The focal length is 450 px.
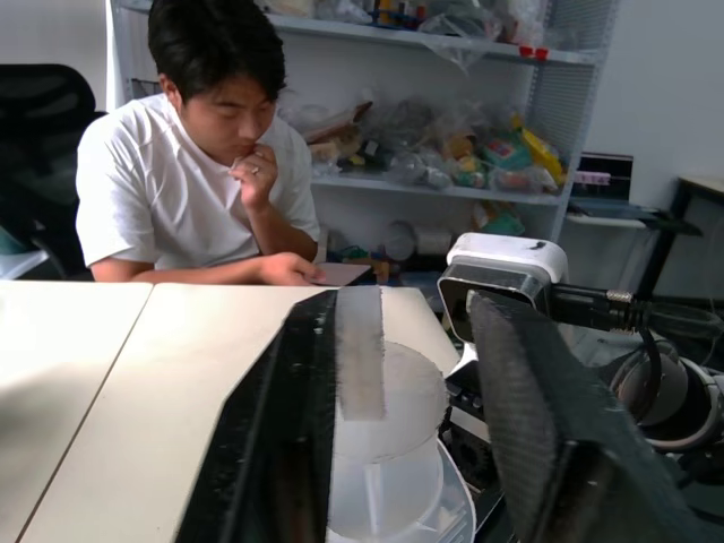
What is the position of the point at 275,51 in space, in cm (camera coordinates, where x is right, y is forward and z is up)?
(-13.1, 68.6, 34.6)

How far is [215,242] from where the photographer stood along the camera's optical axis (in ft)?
2.900

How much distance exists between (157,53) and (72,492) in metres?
0.607

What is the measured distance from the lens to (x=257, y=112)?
28.83 inches

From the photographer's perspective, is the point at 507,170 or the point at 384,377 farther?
the point at 507,170

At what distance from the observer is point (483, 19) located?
4.558ft

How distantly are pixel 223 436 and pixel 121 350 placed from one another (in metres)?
0.482

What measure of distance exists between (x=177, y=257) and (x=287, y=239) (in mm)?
217

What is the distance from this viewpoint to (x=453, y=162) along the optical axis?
1.593 m

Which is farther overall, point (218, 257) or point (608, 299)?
point (218, 257)

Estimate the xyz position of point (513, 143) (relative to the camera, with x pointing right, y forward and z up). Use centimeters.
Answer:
(55.1, 160.2, 47.5)

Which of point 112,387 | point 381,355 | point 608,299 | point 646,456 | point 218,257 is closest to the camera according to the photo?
point 646,456

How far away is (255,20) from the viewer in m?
0.663

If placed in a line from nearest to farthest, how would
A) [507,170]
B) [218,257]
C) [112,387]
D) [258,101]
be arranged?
1. [112,387]
2. [258,101]
3. [218,257]
4. [507,170]

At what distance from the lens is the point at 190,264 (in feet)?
2.899

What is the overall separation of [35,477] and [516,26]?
1631mm

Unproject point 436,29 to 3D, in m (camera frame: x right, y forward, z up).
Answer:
(0.239, 1.396, 0.774)

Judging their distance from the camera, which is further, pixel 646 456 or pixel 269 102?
pixel 269 102

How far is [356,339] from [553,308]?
0.334ft

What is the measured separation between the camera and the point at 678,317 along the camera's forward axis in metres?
0.147

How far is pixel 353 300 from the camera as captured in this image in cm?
10.4

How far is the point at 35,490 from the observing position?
1.055ft

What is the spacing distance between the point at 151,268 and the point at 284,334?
2.653 ft
